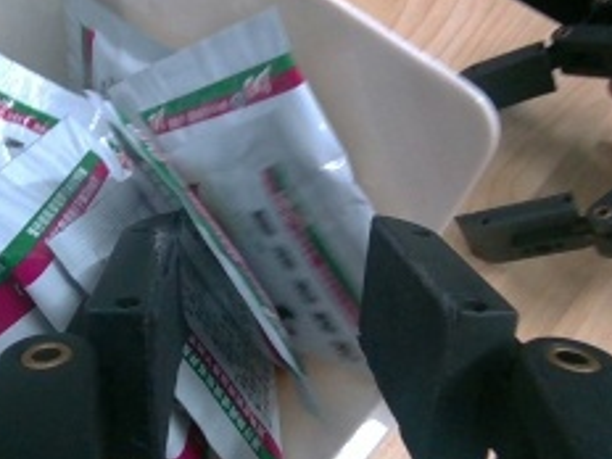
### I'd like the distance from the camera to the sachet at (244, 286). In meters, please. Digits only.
0.112

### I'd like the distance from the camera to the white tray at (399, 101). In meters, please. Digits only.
0.119

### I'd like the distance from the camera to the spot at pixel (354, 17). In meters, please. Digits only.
0.115

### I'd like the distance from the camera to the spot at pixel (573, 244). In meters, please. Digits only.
0.211

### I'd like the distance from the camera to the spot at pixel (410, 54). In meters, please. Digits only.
0.112

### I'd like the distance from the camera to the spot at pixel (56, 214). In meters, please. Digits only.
0.101

